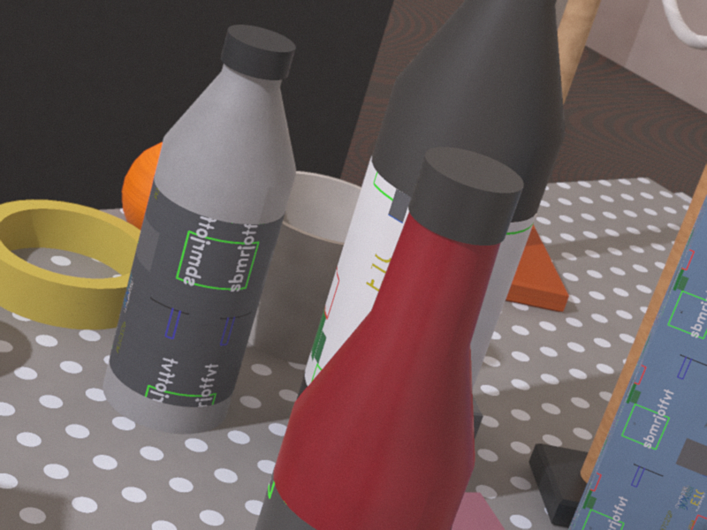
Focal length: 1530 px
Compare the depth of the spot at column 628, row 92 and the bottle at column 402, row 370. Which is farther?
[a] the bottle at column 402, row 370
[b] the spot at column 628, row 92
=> b
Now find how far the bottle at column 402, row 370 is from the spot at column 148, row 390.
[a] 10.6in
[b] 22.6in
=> a
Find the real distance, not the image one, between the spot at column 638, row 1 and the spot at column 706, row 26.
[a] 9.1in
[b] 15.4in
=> a
